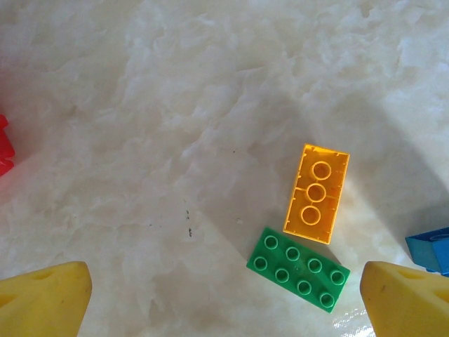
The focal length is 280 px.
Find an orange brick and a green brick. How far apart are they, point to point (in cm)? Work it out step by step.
Orange brick: at (316, 193), depth ≈ 19.4 cm
Green brick: at (298, 279), depth ≈ 18.5 cm
Difference in the image plane ≈ 5.9 cm
Depth difference = 19.4 - 18.5 = 0.9 cm
Total distance = sqrt(difference in the image plane^2 + depth difference^2) = sqrt(5.9^2 + 0.9^2) = 6.0 cm
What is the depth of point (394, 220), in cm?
20.2
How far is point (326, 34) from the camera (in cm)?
22.9
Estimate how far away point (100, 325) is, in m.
0.218
